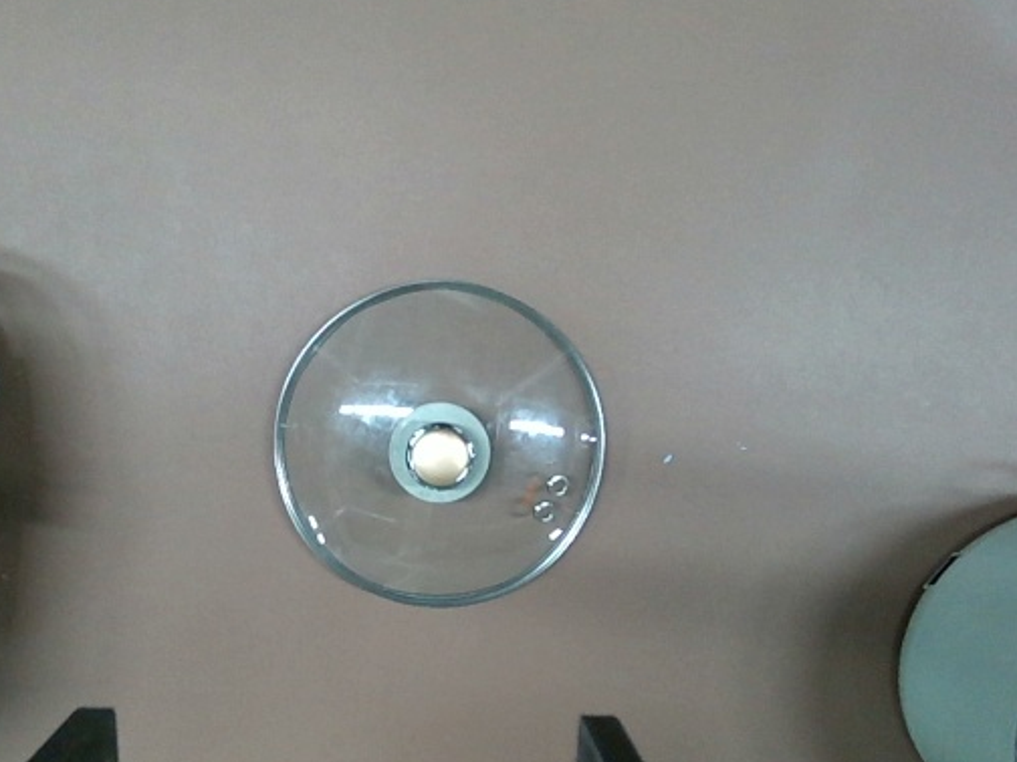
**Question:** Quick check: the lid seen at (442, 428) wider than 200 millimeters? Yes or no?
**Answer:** yes

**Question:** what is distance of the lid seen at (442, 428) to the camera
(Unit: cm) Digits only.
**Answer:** 52

